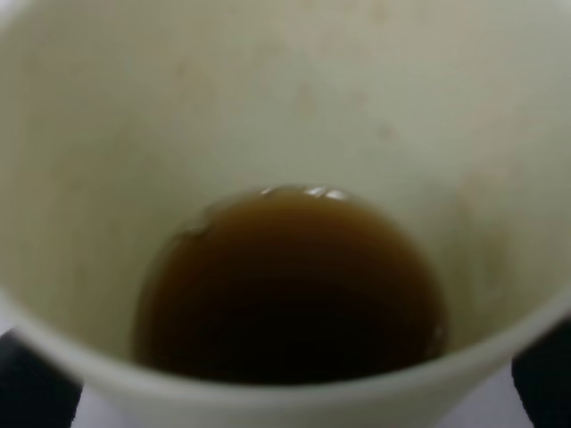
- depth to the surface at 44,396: 0.10 m
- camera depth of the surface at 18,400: 0.09 m
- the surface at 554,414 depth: 0.11 m
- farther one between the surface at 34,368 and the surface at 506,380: the surface at 506,380
